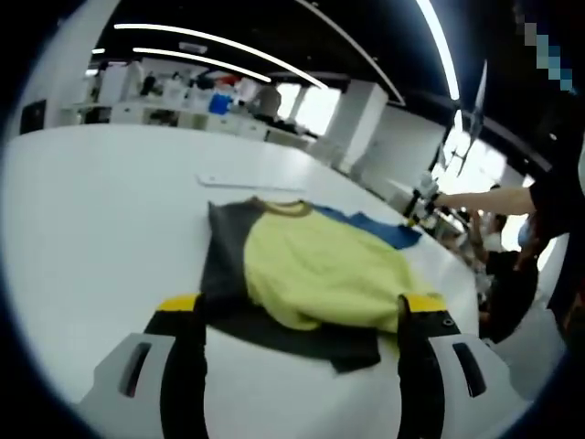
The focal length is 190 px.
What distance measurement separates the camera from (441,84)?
2.162 meters

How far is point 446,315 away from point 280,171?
0.583m

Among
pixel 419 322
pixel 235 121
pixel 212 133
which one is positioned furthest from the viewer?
pixel 235 121

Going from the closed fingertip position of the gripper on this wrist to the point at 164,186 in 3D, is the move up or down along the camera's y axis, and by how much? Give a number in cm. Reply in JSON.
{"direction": "up", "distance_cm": 10.1}

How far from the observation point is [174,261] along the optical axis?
169 millimetres

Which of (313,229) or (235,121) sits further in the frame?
(235,121)

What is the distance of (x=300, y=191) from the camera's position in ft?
1.665

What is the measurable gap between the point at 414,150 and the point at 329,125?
2.136 metres

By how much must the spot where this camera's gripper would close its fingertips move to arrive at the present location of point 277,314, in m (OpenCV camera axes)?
(-0.018, 0.040, 0.036)

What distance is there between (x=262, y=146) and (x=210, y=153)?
1.260 ft

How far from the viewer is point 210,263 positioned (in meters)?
0.184

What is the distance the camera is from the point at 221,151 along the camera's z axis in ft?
1.865

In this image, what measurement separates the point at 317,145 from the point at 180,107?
1.899 m

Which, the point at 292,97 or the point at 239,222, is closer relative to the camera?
the point at 239,222

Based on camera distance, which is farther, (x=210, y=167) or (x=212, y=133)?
(x=212, y=133)

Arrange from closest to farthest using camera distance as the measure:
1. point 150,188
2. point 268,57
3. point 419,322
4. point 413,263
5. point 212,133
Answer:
point 419,322, point 150,188, point 413,263, point 212,133, point 268,57

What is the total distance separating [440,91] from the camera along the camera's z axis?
2.385 metres

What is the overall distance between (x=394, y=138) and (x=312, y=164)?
4257 millimetres

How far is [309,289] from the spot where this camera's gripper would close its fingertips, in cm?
8.3

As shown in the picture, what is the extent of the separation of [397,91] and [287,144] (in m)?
3.070

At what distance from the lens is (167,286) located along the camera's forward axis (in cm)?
14.1

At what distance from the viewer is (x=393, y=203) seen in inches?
86.45

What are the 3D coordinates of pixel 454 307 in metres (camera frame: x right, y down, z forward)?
(0.321, 0.193, 0.272)

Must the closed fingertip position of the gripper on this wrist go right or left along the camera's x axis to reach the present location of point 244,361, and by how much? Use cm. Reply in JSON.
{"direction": "left", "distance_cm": 4.1}

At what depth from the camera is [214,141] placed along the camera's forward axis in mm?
659

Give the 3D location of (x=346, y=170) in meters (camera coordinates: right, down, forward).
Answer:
(0.983, -0.932, 3.952)

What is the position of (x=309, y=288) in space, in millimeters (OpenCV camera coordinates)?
(10, 81, 203)
